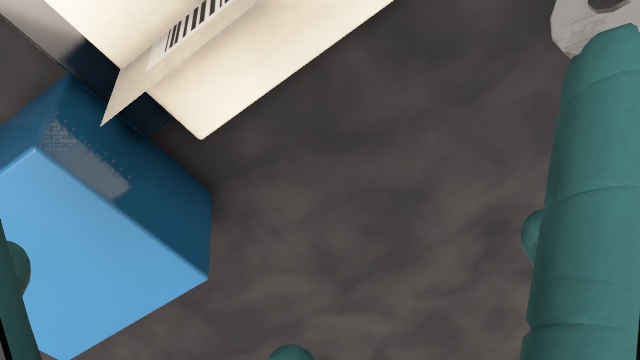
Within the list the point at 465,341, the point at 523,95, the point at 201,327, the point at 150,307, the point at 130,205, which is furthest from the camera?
the point at 465,341

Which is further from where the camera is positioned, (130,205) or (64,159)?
(130,205)

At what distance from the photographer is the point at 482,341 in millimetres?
405

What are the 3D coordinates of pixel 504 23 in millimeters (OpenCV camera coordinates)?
(84, -71, 247)

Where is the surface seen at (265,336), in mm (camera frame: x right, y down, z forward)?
(-37, 106, 369)

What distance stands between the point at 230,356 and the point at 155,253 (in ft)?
0.581

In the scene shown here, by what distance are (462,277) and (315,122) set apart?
15.9cm

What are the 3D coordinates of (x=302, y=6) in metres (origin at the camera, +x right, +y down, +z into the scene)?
(-0.007, -0.070, 0.218)

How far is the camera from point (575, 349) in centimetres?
4.4

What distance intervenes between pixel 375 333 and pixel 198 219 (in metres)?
0.180

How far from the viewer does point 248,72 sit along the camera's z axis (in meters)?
0.233

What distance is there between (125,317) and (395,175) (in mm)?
153

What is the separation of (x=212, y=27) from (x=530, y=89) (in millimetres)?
166

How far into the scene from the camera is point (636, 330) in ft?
0.139

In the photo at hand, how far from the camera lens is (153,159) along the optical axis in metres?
0.252

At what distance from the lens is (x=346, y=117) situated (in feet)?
0.879

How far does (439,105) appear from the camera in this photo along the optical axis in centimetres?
27.0

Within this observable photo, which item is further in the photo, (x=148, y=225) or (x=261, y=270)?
(x=261, y=270)

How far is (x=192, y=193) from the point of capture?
26.7 centimetres

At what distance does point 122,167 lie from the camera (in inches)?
8.96

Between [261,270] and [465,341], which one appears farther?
[465,341]

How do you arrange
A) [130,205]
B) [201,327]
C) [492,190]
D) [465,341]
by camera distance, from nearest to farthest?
1. [130,205]
2. [492,190]
3. [201,327]
4. [465,341]

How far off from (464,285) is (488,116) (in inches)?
5.21
